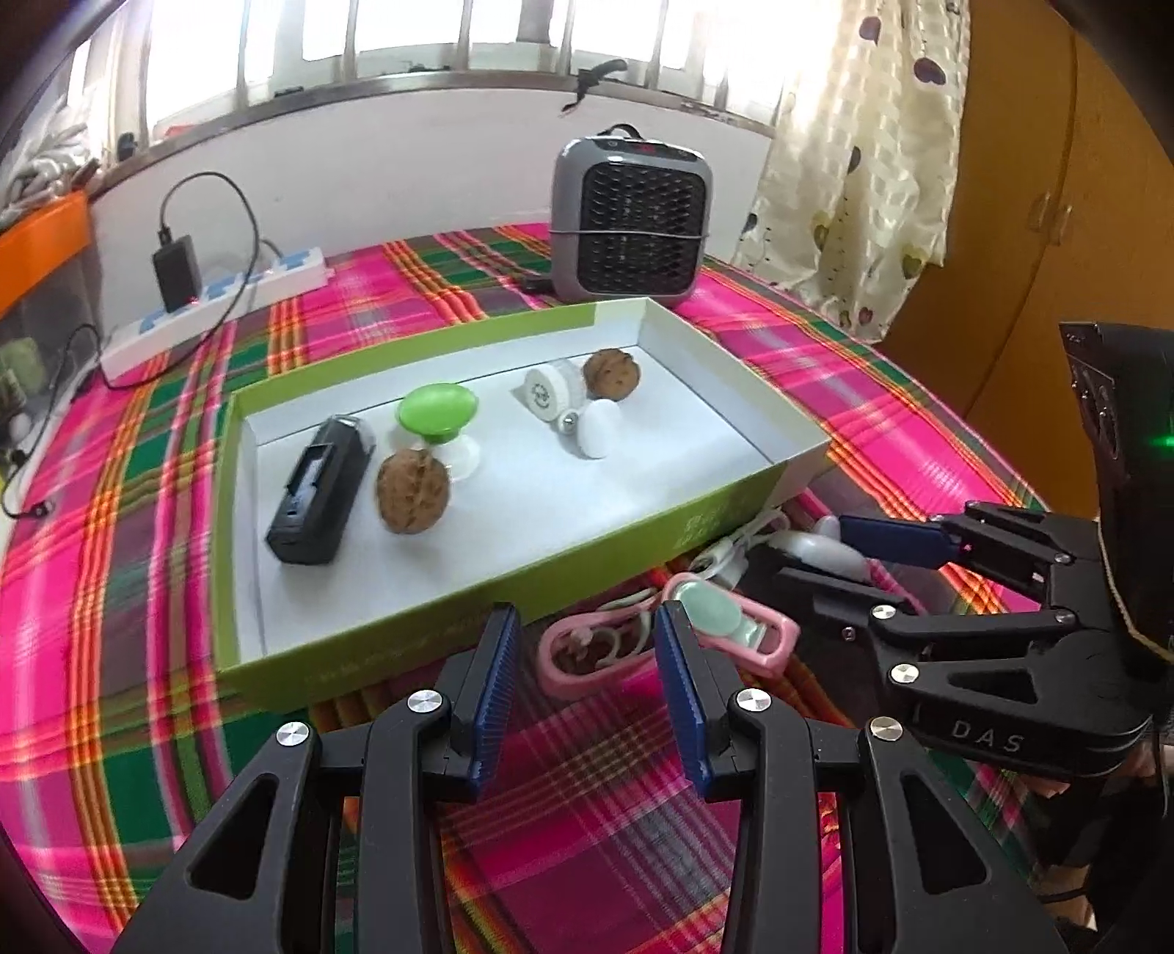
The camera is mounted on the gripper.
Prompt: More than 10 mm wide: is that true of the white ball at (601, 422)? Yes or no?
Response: yes

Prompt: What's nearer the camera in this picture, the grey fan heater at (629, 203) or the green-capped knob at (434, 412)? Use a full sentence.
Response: Measured from the camera, the closer of the grey fan heater at (629, 203) and the green-capped knob at (434, 412) is the green-capped knob.

